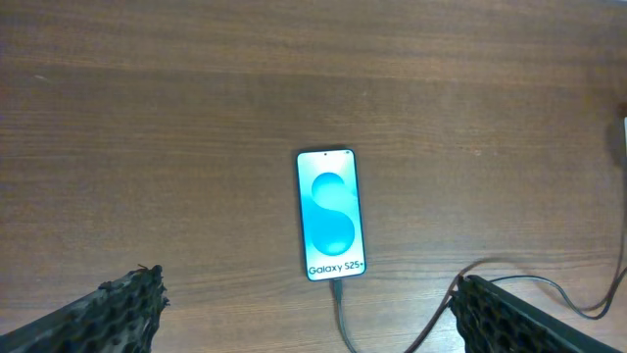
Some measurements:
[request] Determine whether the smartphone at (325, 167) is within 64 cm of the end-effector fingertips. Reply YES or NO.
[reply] YES
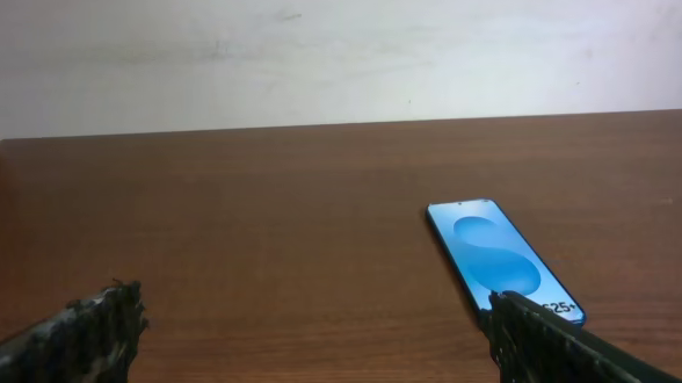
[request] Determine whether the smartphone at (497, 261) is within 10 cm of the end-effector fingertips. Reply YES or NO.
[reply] NO
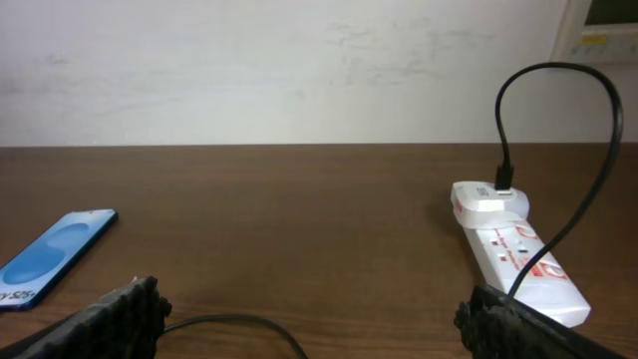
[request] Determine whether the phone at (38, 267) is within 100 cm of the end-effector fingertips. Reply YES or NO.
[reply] YES
